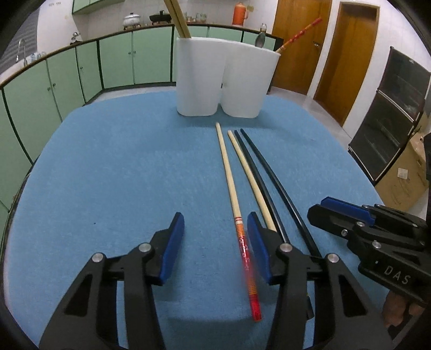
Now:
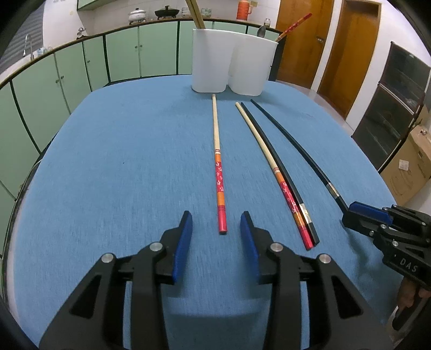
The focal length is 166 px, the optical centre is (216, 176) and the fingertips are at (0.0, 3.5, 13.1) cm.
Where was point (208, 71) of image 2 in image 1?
[195, 89]
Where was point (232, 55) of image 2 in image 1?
[224, 68]
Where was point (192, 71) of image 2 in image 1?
[177, 88]
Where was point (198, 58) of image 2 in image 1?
[184, 74]
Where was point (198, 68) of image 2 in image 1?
[183, 85]
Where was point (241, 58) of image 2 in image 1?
[236, 72]
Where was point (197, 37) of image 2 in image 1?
[182, 48]
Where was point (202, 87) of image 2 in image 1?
[189, 110]
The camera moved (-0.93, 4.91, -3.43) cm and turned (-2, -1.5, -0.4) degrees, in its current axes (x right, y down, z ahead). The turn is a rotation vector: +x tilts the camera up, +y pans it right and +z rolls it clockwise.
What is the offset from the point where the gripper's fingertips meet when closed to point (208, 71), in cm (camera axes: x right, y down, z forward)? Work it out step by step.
In image 1: (195, 89)
Lens distortion: too large to triangulate
Estimated depth ~ 24.4 cm
Right of the camera ~ -1.5 cm
Down from the camera ~ -18.2 cm
From the fingertips = (right, down, depth) - fingertips = (-1.5, -18.2, 24.4) - (0.0, 3.5, 13.1) = (-1.5, -21.7, 11.3) cm
Between the fingers? no
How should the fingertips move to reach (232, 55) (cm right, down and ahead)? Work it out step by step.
In image 1: (224, 68)
Lens distortion: too large to triangulate
Estimated depth ~ 23.1 cm
Right of the camera ~ 2.8 cm
Down from the camera ~ -21.1 cm
From the fingertips = (right, down, depth) - fingertips = (2.8, -21.1, 23.1) - (0.0, 3.5, 13.1) = (2.8, -24.6, 10.0) cm
Between the fingers? no
